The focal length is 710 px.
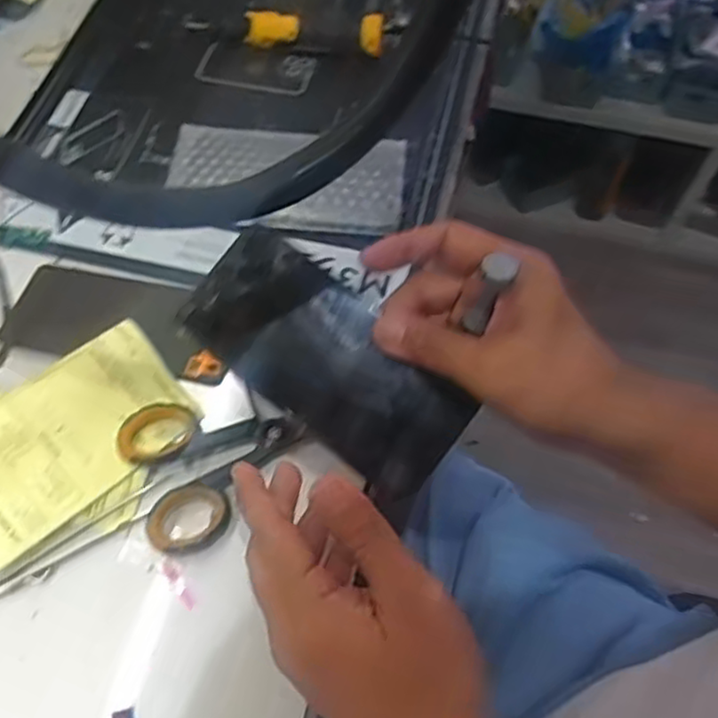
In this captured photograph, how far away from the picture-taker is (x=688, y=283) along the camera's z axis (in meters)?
1.504

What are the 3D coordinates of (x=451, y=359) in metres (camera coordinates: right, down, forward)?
(0.044, 0.000, 0.343)

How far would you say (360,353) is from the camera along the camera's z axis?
0.371 meters

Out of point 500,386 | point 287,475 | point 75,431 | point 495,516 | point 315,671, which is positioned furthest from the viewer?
point 495,516

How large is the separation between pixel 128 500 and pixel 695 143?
1259 mm

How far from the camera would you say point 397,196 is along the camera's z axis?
1.639ft

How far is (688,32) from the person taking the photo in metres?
1.355

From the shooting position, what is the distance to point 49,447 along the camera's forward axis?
0.396 metres

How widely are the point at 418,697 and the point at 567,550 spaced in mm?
351

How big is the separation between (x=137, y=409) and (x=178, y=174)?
0.619 feet

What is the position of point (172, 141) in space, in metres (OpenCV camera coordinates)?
(-0.142, -0.165, 0.536)

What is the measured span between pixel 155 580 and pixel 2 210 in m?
0.301

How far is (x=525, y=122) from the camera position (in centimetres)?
128.7

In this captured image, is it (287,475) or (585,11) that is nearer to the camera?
(287,475)

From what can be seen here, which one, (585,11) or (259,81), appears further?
(585,11)

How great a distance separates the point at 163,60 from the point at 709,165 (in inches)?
43.19

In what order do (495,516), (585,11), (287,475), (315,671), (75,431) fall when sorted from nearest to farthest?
(315,671) → (287,475) → (75,431) → (495,516) → (585,11)

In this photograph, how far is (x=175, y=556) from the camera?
0.388 metres

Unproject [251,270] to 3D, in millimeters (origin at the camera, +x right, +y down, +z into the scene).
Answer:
(-57, -47, 374)

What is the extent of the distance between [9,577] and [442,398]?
0.252 metres

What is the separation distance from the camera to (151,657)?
14.44 inches

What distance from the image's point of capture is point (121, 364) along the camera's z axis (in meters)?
0.418

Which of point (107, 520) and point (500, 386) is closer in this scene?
point (500, 386)
